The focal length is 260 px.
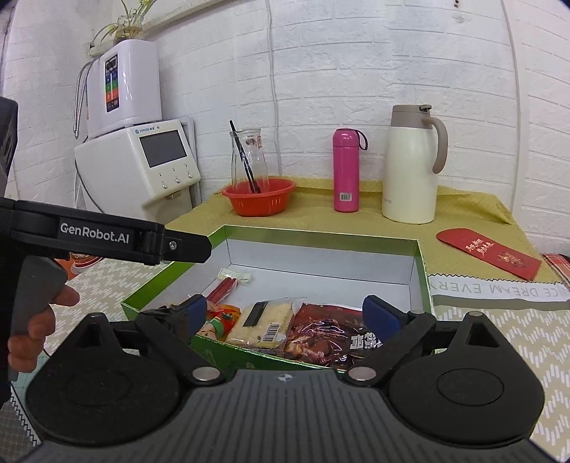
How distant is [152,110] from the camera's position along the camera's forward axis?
2.210ft

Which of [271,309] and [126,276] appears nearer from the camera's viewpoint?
[271,309]

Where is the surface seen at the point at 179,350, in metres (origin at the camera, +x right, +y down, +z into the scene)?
(-0.030, 0.033, 0.064)

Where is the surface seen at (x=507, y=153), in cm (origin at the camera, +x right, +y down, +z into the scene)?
(55.7, -19.8, 47.4)

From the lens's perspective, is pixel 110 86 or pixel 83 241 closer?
pixel 83 241

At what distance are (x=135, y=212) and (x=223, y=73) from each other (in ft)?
1.585

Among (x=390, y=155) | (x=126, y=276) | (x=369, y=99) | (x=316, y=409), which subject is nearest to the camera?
(x=316, y=409)

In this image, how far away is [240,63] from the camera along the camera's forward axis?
2.112 ft

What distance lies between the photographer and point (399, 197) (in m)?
0.530

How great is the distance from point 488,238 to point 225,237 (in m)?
0.506

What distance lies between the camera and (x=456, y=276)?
328mm

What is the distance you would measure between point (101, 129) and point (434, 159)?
3.049ft

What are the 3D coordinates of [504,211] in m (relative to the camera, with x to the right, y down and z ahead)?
(0.557, -0.052, 0.508)

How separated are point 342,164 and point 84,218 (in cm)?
56.4

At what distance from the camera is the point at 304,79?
0.610 meters

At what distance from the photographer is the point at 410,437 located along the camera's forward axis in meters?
0.034

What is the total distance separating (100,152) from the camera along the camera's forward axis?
2.153ft

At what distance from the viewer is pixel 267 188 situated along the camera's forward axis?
25.69 inches

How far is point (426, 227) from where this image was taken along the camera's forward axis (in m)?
0.508

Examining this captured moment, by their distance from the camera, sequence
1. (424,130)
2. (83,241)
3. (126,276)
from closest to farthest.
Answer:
(83,241)
(126,276)
(424,130)

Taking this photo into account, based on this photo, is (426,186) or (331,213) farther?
(331,213)

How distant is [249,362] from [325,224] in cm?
41.9

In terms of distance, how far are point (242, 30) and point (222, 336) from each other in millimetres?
773
